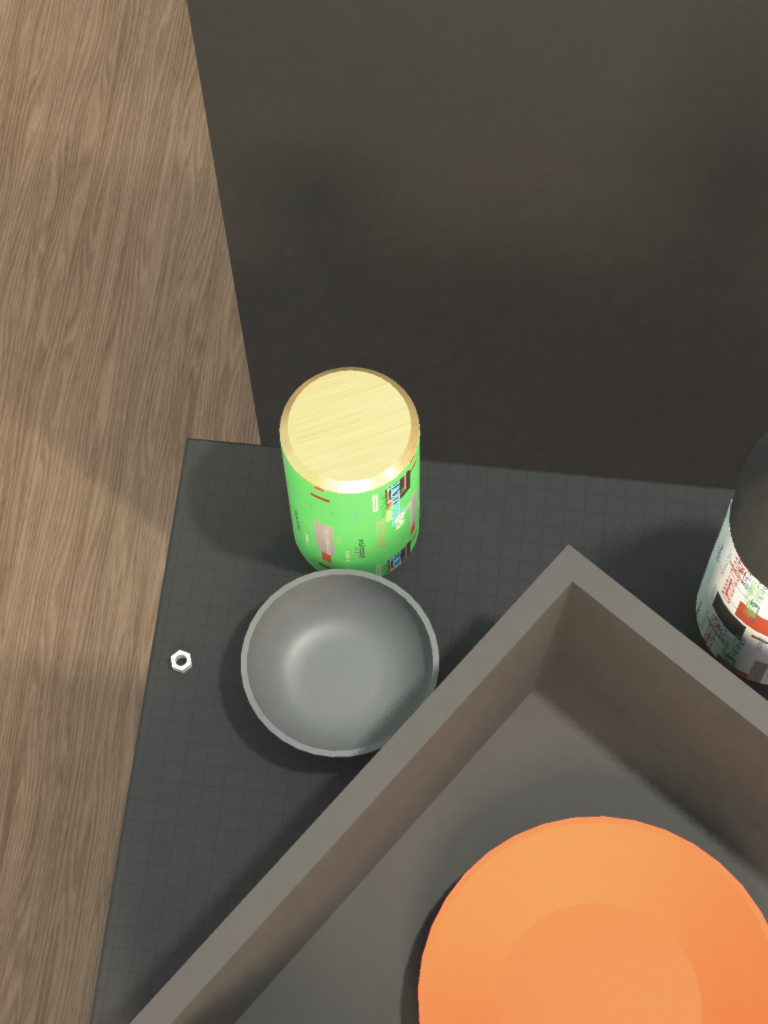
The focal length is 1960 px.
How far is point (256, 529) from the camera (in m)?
1.033
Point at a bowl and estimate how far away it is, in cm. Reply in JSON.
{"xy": [339, 662], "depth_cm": 99.9}
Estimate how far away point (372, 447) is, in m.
0.916
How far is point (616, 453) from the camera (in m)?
1.416
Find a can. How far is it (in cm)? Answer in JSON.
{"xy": [352, 470], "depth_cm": 91.2}
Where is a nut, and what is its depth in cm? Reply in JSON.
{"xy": [177, 657], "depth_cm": 100.2}
